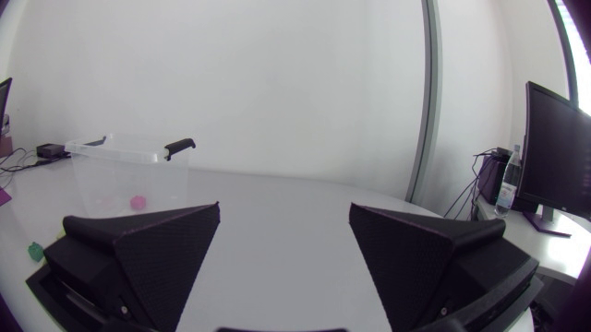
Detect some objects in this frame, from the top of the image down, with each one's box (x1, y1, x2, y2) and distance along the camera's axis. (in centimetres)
1. clear plastic storage box: [66, 134, 195, 218]; 27.6 cm
2. pink ball: [130, 196, 146, 210]; 30.2 cm

